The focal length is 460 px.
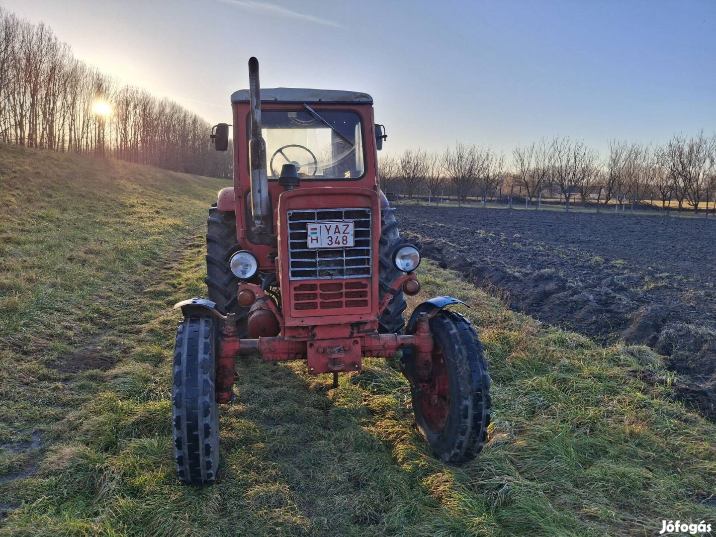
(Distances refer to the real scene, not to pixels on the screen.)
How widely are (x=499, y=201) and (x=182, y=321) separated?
1811 inches

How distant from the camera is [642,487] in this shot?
2.92m

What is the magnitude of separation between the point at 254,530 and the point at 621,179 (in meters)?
47.2

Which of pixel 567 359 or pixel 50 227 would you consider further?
pixel 50 227

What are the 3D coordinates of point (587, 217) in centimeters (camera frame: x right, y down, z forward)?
(1495, -331, 3023)

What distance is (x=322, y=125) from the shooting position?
4266mm

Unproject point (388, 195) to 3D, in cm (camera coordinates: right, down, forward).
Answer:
(32, -77, 490)

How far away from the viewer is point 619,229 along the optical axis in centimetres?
2192

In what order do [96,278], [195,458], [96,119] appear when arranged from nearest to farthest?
1. [195,458]
2. [96,278]
3. [96,119]

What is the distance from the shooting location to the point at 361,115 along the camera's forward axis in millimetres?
4270

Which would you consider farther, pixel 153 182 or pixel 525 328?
pixel 153 182

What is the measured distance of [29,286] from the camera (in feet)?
22.0

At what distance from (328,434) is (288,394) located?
777 mm

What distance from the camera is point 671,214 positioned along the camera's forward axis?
36.0 meters

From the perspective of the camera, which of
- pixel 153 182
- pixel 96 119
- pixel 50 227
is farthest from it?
pixel 96 119

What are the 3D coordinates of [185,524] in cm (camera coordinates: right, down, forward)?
(-93, 138, 251)

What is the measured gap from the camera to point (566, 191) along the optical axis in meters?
43.0

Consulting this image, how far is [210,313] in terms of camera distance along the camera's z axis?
324 cm

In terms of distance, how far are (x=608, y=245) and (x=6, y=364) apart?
642 inches

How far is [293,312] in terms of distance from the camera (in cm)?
305

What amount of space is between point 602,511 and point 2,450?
387cm

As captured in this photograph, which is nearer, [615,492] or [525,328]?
[615,492]

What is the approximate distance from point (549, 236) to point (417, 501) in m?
17.1
